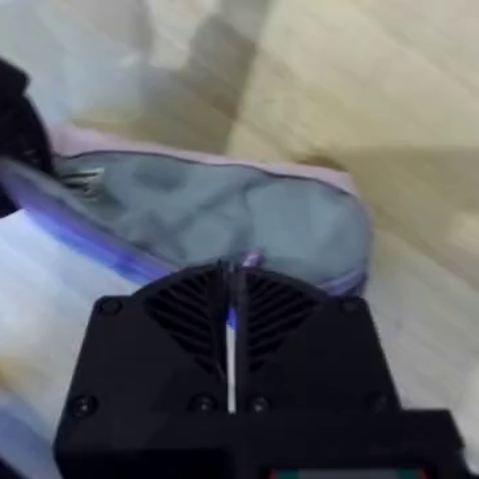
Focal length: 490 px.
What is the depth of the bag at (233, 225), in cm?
24.6
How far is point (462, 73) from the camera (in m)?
0.272
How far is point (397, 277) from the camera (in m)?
0.297
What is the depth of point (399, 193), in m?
0.288
